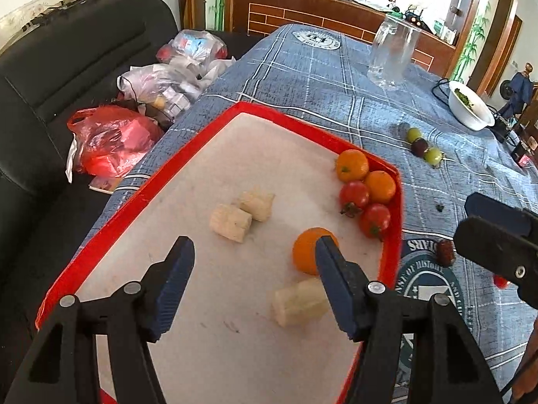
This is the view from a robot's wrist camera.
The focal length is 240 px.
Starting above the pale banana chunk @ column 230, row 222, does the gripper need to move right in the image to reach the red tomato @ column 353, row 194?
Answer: yes
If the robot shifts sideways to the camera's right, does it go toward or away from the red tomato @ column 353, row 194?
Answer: toward
